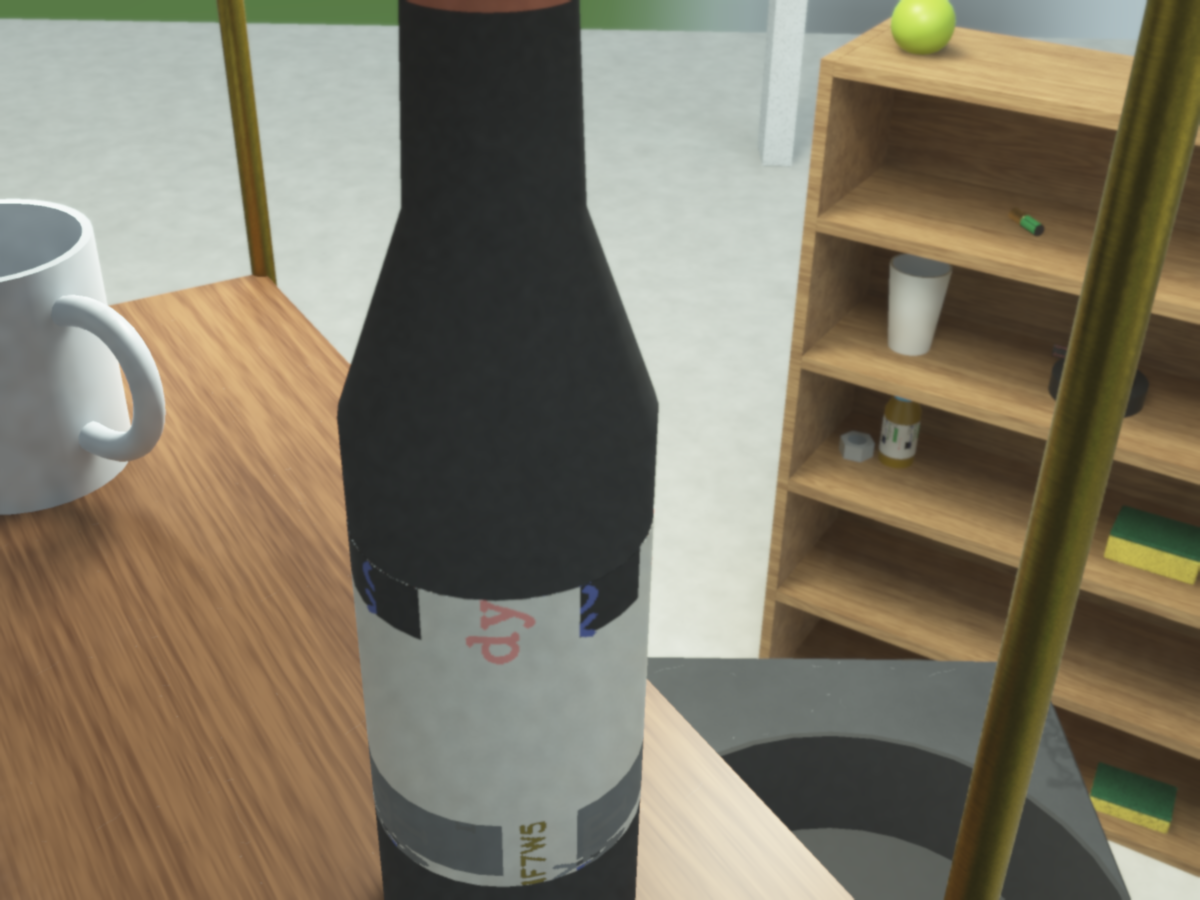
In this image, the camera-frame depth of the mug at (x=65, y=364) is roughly 0.447 metres.
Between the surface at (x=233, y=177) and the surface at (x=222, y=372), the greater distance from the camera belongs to the surface at (x=233, y=177).
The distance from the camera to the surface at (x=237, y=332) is 0.575 metres.
